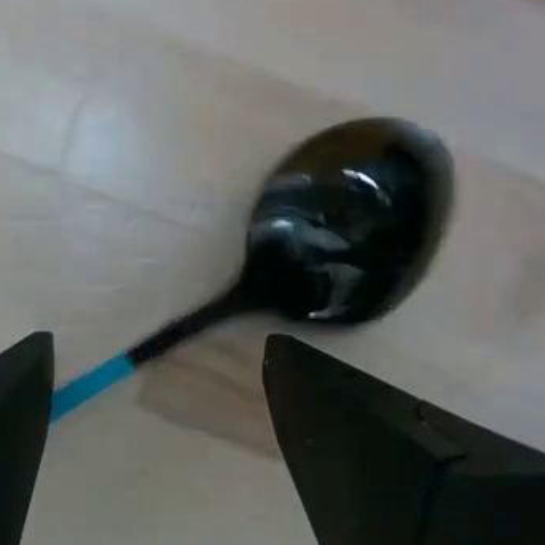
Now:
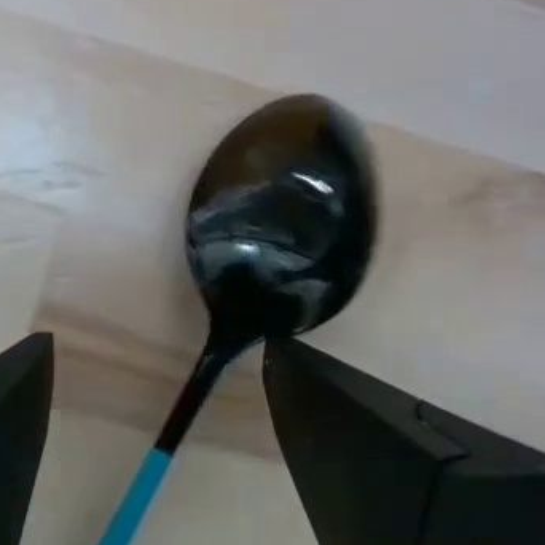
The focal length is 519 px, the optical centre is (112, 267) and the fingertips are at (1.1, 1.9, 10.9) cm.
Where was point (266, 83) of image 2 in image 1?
[379, 109]
